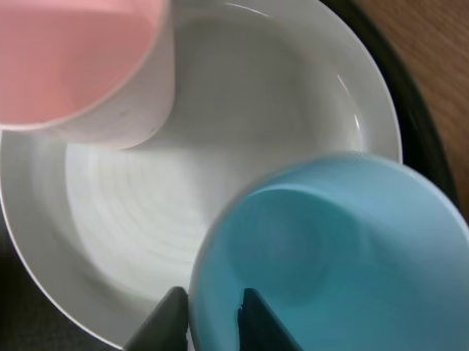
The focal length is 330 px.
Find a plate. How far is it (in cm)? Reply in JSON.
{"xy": [283, 100], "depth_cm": 17.3}
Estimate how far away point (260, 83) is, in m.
0.174
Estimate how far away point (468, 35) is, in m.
0.184
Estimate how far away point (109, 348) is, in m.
0.168
